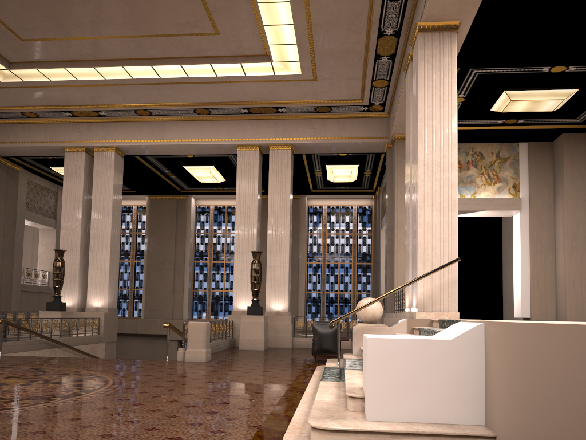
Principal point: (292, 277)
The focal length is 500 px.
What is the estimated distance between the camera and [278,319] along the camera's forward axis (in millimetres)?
15271

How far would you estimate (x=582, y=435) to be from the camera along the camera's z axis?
7.82 feet

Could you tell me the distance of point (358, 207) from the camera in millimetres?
22975

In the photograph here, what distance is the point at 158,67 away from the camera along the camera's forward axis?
1309 cm

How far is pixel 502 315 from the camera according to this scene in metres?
22.0

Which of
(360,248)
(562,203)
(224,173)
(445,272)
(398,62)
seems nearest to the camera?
(445,272)

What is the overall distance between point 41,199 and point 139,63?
33.3 feet

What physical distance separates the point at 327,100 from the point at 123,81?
5756 mm

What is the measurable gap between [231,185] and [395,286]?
1008cm

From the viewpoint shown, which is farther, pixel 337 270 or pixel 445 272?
pixel 337 270

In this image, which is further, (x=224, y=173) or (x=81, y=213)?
(x=224, y=173)

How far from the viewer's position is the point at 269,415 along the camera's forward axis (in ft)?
16.2

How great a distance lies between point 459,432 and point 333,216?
1975cm

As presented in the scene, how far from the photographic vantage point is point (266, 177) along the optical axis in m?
19.8

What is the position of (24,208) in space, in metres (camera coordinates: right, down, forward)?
(-10.31, -2.67, 19.34)

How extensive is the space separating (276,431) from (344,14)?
9388 mm

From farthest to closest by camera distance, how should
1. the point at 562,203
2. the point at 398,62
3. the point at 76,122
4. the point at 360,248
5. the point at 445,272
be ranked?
1. the point at 360,248
2. the point at 76,122
3. the point at 562,203
4. the point at 398,62
5. the point at 445,272

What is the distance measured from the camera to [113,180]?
53.8ft

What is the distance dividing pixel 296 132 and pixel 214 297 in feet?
32.9

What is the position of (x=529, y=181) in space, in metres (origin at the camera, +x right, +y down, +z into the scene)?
(7.10, -2.89, 15.17)

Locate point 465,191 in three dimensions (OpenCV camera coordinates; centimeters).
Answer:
(526, -264, 1536)

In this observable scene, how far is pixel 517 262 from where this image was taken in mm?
15294
